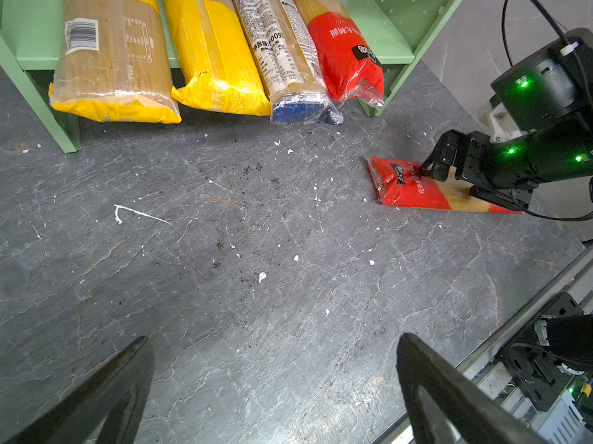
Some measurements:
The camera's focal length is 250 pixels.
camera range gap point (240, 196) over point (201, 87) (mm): 144
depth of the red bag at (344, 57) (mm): 267
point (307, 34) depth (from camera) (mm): 272
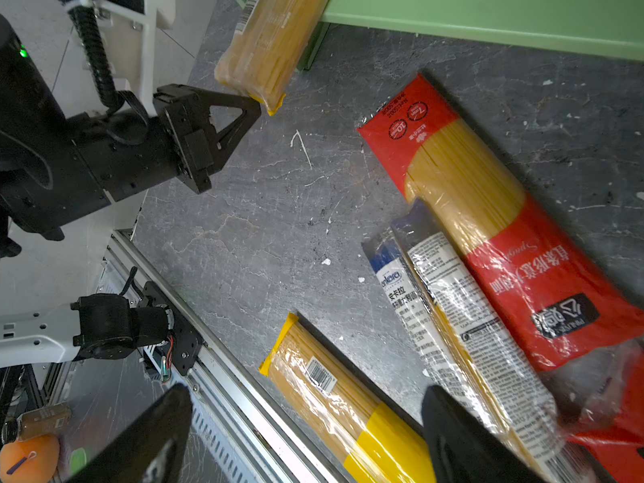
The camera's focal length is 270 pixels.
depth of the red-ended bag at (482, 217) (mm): 255
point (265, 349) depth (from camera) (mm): 385
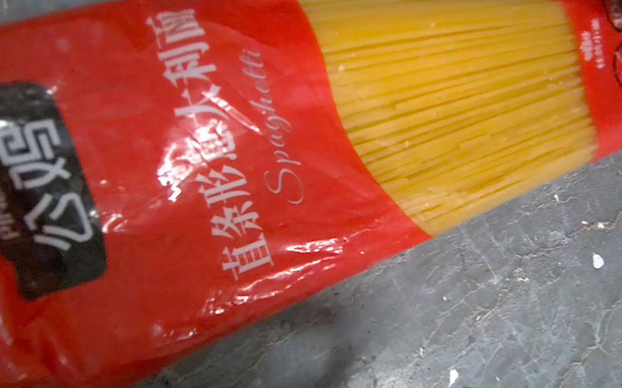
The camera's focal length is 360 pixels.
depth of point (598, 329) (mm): 160
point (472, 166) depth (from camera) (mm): 116
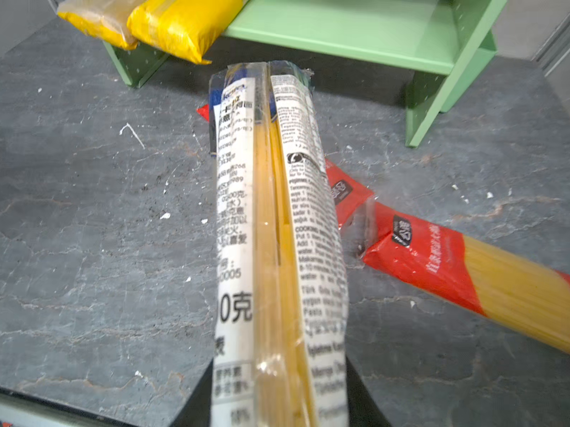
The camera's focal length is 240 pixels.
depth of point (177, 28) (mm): 247
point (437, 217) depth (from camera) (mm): 326
